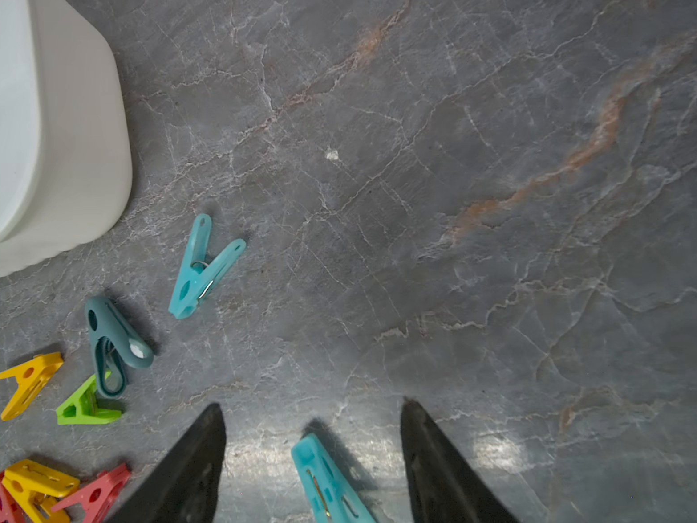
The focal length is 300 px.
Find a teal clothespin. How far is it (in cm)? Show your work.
Pixel: (328, 482)
Endpoints: (310, 503), (346, 478)
Apparent size = √((346 - 310)² + (503 - 478)²) = 44 px
Physical size ≈ 2.1 cm
Distance from the camera = focal length × physical size / apparent size = 300 × 2.1 / 44 = 14.3 cm
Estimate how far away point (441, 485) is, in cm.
7.2
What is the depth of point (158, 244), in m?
0.188
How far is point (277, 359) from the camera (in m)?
0.160
